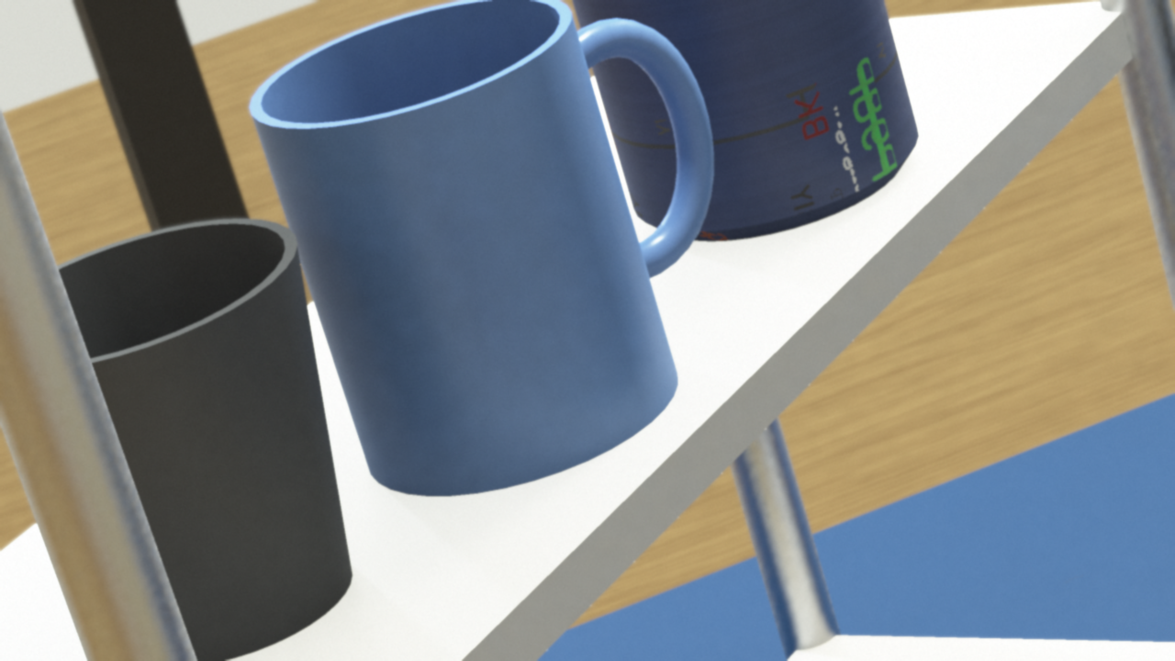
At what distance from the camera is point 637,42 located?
38.95 inches

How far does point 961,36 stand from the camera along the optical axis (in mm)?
1181

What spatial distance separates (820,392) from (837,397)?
0.028m

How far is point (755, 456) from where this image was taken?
131.4cm

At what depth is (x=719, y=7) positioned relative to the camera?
3.403 feet

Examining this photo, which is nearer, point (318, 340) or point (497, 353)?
point (497, 353)

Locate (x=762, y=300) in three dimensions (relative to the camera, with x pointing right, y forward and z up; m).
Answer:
(0.047, 1.024, 0.008)

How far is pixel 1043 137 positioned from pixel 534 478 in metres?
0.236

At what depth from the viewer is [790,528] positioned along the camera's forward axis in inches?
52.16

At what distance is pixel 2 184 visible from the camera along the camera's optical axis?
736 millimetres

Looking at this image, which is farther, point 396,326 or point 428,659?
point 396,326

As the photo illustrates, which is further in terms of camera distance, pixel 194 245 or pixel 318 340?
pixel 318 340

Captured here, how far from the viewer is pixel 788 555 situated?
4.356 feet

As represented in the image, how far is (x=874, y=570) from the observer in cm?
141.9

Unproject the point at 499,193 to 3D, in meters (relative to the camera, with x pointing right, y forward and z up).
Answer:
(-0.021, 0.930, 0.033)

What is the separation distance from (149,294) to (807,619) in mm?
449

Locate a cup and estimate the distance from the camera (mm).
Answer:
(220,423), 880 mm

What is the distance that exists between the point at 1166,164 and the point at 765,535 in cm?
22.6
